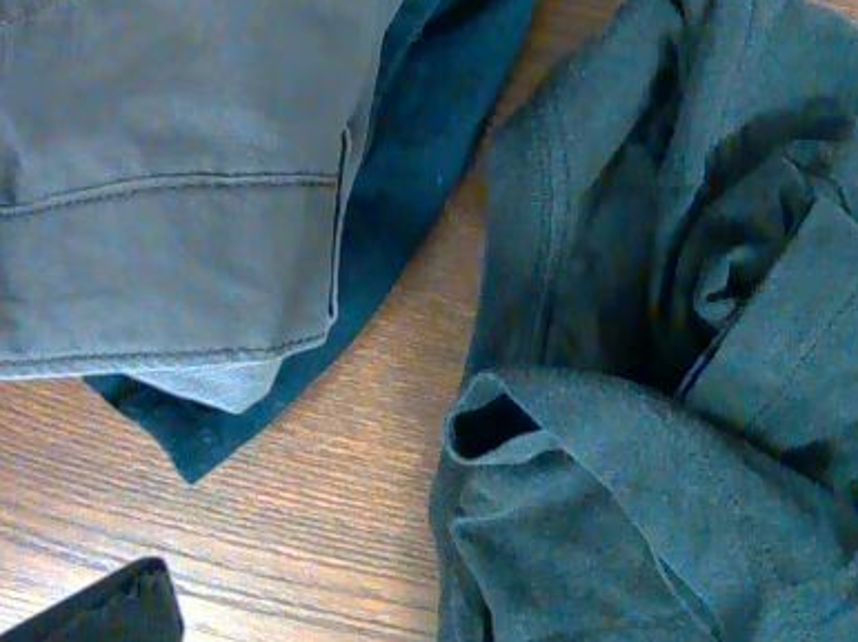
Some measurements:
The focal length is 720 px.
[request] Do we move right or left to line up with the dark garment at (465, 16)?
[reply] left
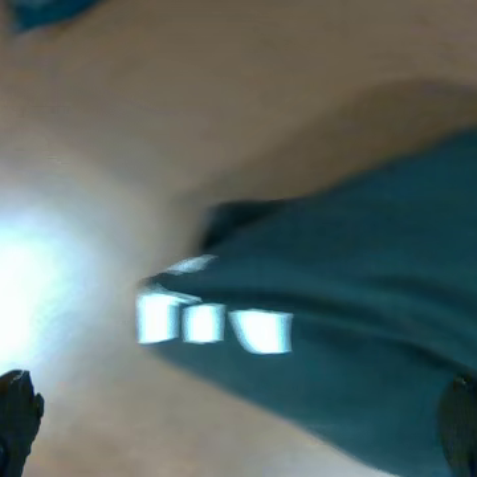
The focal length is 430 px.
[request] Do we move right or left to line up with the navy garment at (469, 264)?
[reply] right
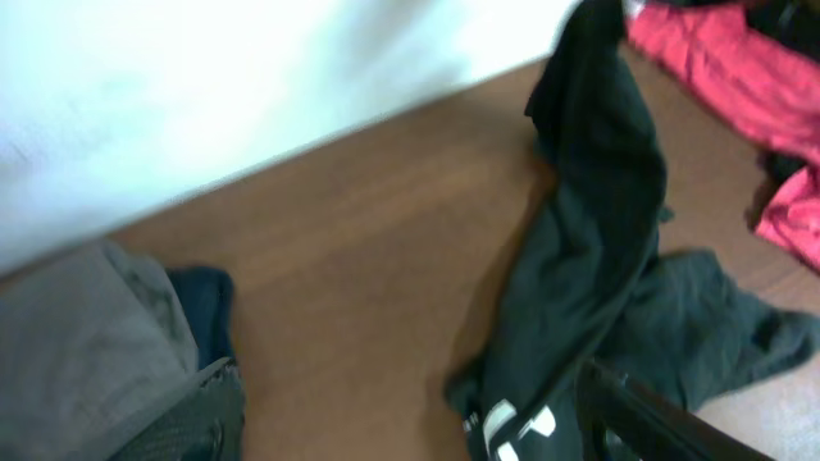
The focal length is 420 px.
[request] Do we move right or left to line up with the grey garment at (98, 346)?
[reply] left
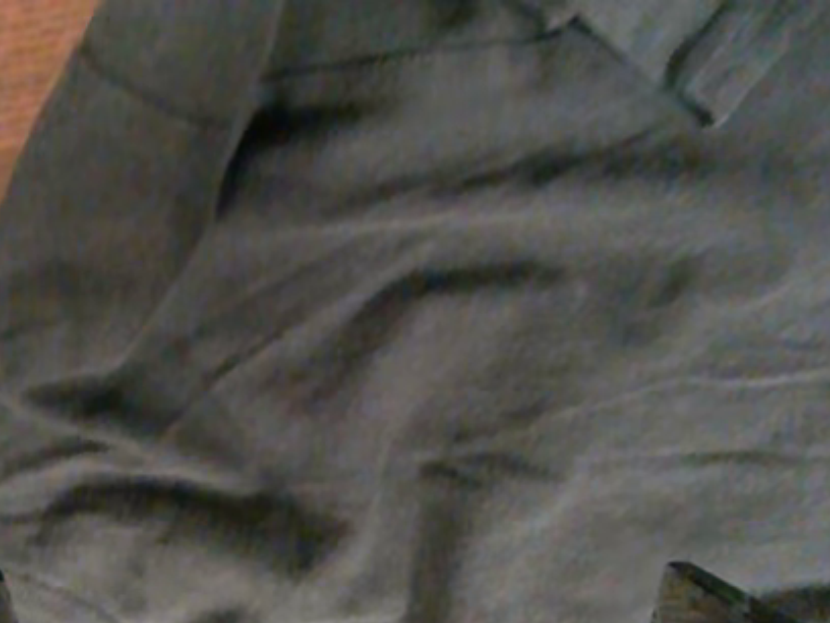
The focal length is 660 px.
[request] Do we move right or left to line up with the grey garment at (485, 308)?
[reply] right
